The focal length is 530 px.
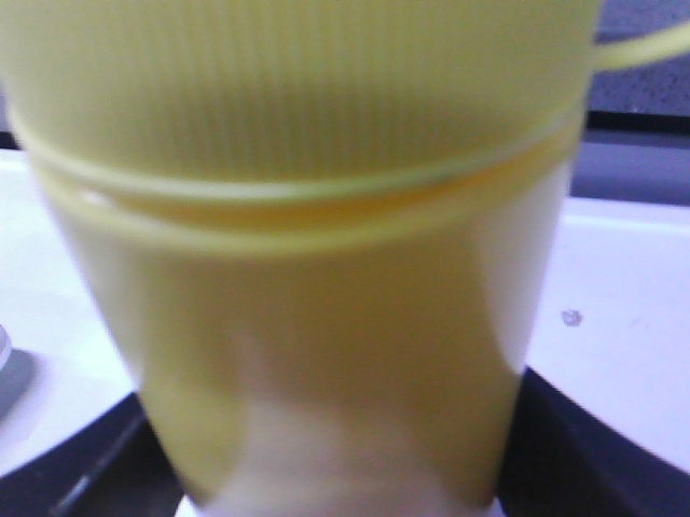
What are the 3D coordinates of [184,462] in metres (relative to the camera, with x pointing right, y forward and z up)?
(-0.020, 0.068, -0.028)

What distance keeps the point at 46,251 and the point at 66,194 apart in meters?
0.27

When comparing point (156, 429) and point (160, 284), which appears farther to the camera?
point (156, 429)

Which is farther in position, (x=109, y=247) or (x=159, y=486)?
(x=159, y=486)

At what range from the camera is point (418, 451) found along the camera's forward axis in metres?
0.06

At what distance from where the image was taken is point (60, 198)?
2.48 inches

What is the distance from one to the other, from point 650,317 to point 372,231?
0.24 m

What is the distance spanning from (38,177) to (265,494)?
0.05 metres

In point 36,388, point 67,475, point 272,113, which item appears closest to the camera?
point 272,113

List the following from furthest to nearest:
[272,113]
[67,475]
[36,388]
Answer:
[36,388]
[67,475]
[272,113]

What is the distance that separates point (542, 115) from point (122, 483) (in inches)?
2.74

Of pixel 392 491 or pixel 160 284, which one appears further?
pixel 392 491

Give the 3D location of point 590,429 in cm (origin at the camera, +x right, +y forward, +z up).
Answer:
(3.4, 7.3, -2.5)

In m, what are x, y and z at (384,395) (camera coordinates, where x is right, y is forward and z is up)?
(0.004, 0.047, -0.013)

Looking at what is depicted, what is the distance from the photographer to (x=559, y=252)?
0.27 m

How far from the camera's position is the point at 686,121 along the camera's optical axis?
0.28 meters

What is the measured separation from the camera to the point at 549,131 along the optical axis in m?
0.07

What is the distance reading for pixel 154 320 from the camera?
46 mm

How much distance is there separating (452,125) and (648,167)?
0.29 m

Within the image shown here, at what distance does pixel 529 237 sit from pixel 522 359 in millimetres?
21

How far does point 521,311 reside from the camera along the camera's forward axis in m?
0.06

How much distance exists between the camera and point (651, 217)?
28.6 centimetres

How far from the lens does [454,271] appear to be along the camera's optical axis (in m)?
0.05
